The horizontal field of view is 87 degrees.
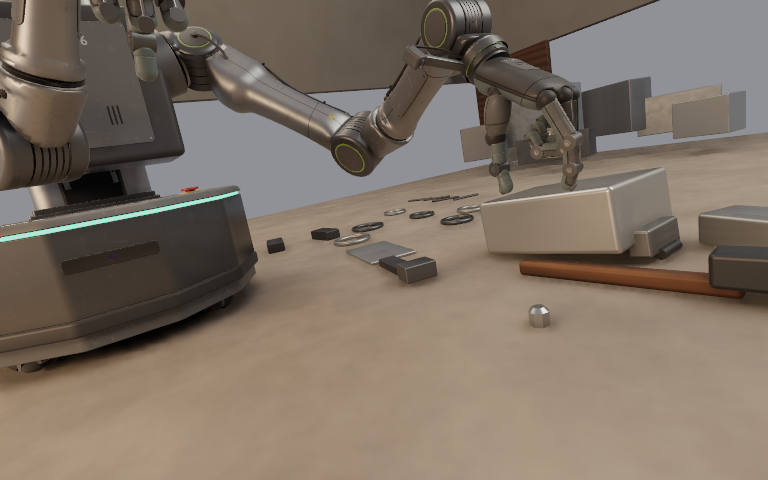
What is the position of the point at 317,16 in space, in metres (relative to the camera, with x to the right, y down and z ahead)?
(-0.518, -1.742, 3.177)

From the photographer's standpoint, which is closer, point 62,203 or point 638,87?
point 62,203

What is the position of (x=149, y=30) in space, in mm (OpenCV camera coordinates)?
(-157, -140, 272)

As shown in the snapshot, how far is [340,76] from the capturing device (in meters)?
3.321

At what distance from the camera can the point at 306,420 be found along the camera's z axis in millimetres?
437

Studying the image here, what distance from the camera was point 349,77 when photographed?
3368mm

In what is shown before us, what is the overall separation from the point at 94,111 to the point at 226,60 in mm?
270

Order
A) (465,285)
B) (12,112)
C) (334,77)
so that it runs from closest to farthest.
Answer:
(12,112)
(465,285)
(334,77)

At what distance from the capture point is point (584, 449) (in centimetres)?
33.2

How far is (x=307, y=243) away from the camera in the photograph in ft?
4.969

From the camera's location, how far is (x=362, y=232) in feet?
5.045

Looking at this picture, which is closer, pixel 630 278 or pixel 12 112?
pixel 12 112

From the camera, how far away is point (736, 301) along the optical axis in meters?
0.525

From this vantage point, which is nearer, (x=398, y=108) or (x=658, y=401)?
(x=658, y=401)

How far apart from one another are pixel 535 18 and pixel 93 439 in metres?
3.613

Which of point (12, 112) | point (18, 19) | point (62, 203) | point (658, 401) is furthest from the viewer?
point (62, 203)

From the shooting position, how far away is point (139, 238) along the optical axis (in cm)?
69.8

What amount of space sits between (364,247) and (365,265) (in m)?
0.177

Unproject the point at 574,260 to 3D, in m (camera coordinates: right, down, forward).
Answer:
(0.371, 0.040, 0.794)

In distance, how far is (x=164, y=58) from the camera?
0.828m

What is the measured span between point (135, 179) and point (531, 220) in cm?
91.9

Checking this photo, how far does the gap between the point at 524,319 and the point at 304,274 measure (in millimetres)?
632

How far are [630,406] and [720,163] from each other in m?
1.762
